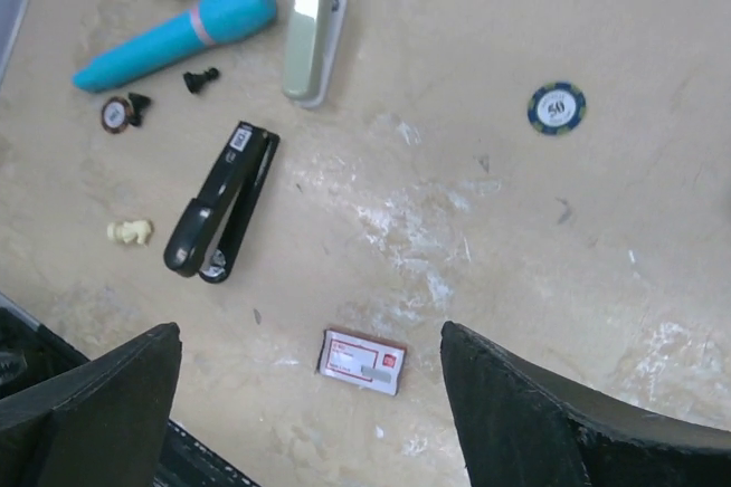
Question: How far back from the lens is the blue poker chip at column 558, row 101?
Answer: 0.364 metres.

Question: Please estimate the real-world length of the long black stapler at column 206, row 240, taking its longest visible dimension.
Answer: 0.140 metres.

